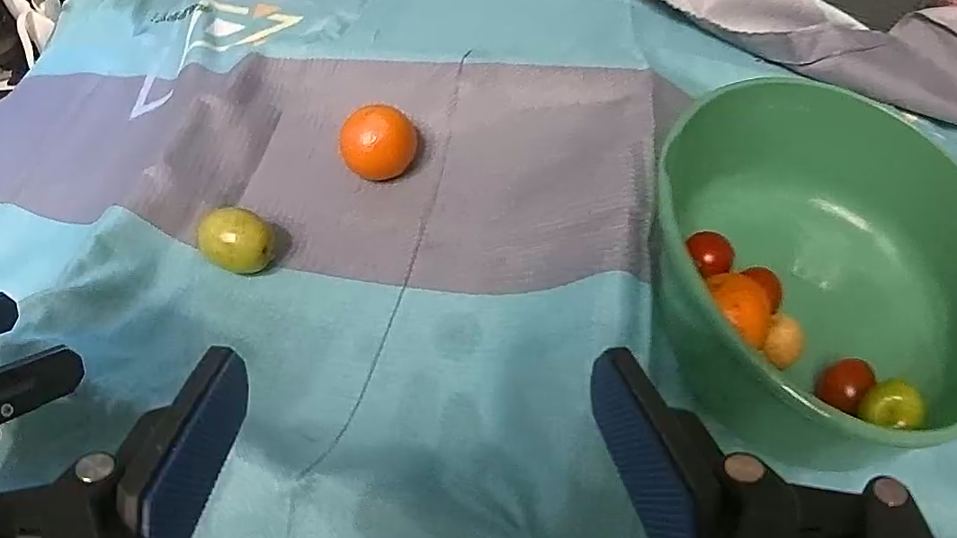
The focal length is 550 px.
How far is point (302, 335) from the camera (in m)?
0.262
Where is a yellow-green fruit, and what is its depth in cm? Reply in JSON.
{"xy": [235, 238], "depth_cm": 27.3}
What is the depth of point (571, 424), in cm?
19.5
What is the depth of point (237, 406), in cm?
10.2
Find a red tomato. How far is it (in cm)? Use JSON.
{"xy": [845, 381], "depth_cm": 18.3}
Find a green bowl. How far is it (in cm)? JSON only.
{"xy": [889, 255], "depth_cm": 23.4}
